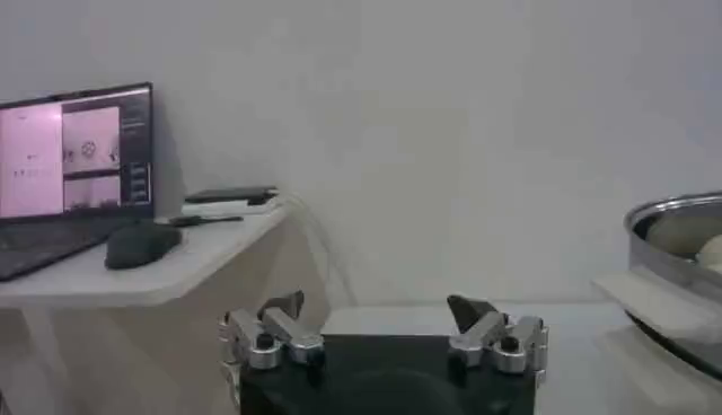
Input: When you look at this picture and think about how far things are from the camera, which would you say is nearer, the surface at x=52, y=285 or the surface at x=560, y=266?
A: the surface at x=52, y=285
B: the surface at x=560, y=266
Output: A: the surface at x=52, y=285
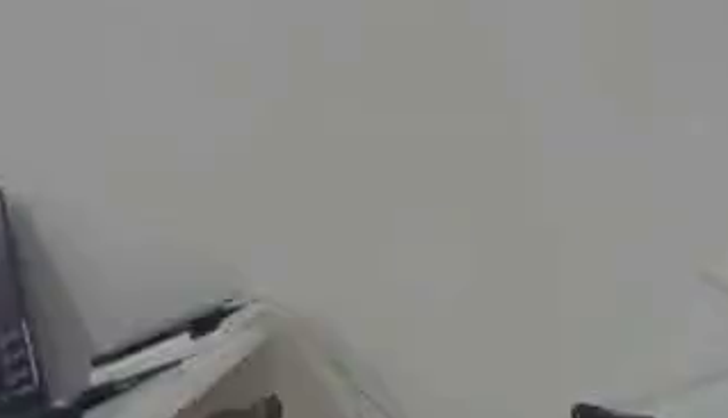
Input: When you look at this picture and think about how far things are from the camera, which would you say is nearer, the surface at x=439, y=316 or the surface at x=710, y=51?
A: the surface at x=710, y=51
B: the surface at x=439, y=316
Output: A: the surface at x=710, y=51
